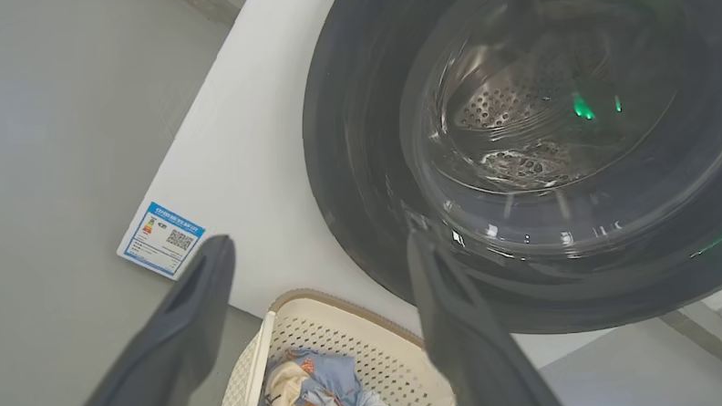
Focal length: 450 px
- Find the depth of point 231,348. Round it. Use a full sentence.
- Along the camera's viewing axis, point 231,348 is 56 cm out.
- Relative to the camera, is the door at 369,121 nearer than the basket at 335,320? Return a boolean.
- True
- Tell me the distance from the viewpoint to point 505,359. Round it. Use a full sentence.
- Looking through the camera, point 505,359 is about 8 cm away.
